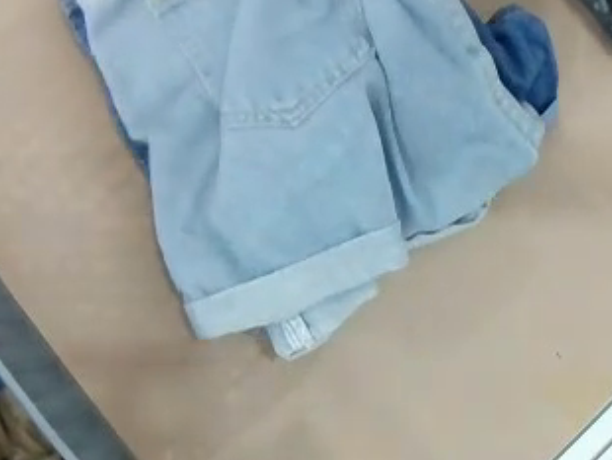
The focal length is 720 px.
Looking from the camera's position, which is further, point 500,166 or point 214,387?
point 214,387

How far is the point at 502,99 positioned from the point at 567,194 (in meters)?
0.126

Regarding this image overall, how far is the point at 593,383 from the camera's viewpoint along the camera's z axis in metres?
0.466

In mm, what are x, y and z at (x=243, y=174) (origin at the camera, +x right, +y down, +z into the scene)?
(-34, -31, 393)

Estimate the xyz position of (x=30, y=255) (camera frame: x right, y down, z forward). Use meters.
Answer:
(-0.181, 0.014, 0.447)

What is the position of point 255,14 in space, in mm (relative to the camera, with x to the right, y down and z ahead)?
(-30, -126, 405)

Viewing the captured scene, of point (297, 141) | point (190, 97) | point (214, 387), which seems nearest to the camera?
point (297, 141)

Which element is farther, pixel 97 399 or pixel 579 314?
pixel 579 314

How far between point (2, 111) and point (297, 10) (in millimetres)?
213

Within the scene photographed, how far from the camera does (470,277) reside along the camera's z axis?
46.8 cm

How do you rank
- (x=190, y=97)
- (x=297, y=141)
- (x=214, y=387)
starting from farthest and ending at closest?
(x=214, y=387)
(x=190, y=97)
(x=297, y=141)

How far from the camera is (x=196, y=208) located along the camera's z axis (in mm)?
400

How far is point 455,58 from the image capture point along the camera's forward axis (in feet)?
1.266

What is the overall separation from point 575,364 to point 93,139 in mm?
362

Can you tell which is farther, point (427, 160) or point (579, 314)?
point (579, 314)

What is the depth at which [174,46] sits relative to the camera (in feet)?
1.378

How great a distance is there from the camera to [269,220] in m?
0.391

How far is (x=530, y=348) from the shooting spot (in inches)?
18.33

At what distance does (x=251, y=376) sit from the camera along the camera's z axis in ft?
1.476

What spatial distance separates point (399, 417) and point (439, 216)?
0.452 feet

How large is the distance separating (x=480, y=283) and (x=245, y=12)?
23.2cm

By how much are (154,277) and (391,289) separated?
0.505 ft

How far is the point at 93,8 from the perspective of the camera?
1.354ft
